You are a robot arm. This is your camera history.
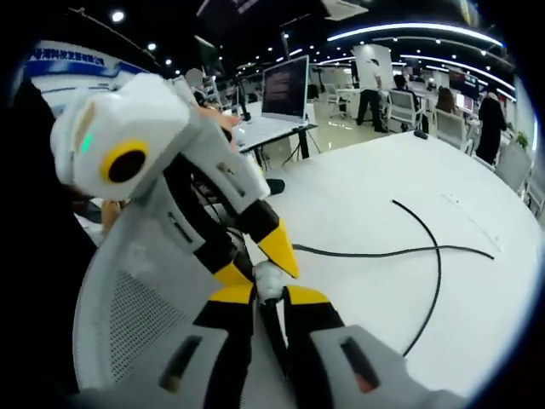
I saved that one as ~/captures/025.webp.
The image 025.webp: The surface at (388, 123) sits 2.56 m from the camera.
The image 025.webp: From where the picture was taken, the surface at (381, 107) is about 2.57 m away.
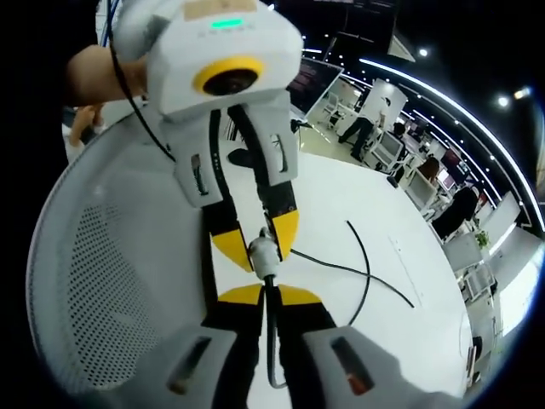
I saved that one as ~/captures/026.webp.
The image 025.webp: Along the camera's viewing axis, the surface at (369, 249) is 0.31 m out.
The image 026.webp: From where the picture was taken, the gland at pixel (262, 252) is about 0.12 m away.
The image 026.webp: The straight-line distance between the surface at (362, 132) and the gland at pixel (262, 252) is 3.75 m.
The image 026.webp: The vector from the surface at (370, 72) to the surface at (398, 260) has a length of 6.05 m.
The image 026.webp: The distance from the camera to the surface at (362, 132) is 3.04 m.
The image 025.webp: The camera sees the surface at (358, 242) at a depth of 0.33 m.
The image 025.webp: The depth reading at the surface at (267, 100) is 0.70 m.
